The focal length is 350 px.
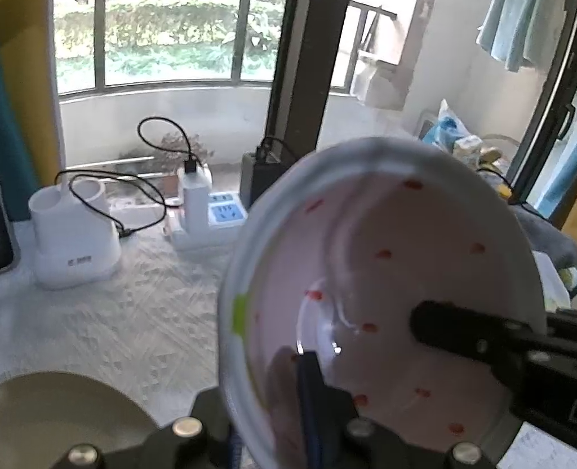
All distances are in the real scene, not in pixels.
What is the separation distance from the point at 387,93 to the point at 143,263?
217.0cm

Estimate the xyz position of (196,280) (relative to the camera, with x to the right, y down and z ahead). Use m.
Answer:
(-0.096, 0.047, 0.352)

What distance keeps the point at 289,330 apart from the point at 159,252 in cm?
28.7

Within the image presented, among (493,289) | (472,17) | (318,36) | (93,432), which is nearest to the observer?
(493,289)

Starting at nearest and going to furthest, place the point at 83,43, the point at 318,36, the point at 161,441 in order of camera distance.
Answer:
the point at 161,441 < the point at 318,36 < the point at 83,43

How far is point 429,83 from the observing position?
2148 mm

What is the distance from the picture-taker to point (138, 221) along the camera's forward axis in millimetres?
401

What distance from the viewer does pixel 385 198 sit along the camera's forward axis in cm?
12.8

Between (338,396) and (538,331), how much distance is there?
0.084 metres

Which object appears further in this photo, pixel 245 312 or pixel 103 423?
pixel 103 423

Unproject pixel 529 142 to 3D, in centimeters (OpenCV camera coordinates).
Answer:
(75.4, -31.0, 86.4)

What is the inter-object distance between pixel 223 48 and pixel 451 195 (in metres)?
1.961

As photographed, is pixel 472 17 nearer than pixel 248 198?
No

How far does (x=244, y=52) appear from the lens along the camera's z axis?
1.779m

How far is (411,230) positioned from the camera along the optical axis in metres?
0.135

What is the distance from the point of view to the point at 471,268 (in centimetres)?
12.8

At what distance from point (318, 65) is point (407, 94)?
6.483ft

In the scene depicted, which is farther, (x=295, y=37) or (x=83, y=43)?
(x=83, y=43)

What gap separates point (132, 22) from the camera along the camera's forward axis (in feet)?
4.638

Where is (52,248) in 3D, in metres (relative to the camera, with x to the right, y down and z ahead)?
(-0.258, 0.008, 0.315)

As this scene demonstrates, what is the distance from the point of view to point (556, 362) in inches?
2.45

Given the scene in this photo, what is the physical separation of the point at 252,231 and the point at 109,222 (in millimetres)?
320

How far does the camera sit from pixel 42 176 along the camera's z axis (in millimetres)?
332
